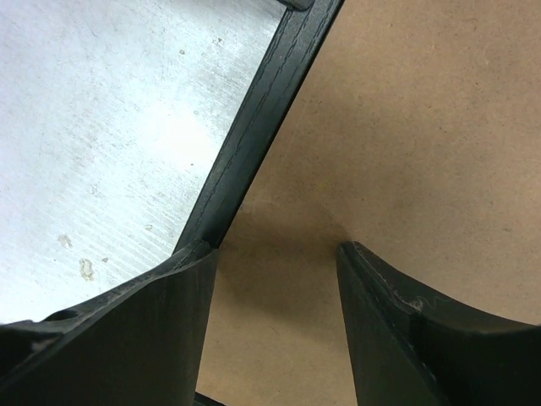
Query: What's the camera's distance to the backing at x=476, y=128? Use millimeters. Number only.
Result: 132
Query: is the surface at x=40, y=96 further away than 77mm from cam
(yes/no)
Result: Yes.
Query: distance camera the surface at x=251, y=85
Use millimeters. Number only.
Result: 137
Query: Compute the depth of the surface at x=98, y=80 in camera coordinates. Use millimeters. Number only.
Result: 151
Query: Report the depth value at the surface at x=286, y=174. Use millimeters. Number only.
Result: 145
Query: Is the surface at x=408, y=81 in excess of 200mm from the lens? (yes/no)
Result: No.
